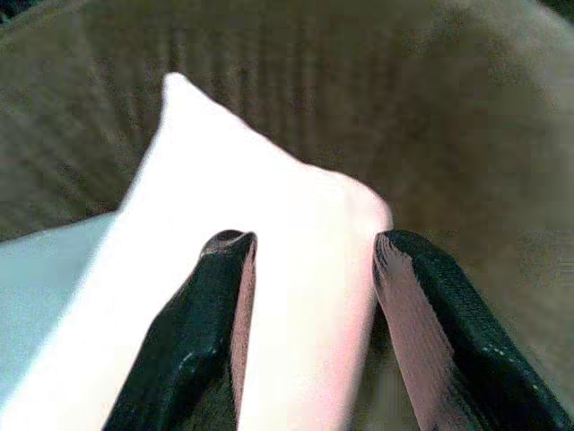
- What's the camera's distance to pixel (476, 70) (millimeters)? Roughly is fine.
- 342mm
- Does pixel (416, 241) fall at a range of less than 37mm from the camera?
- No
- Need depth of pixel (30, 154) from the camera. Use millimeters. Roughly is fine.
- 500mm
